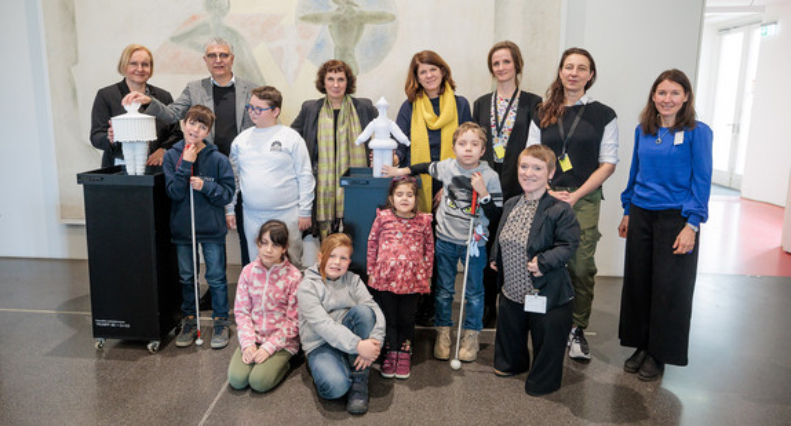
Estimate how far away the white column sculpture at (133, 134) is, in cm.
310.4
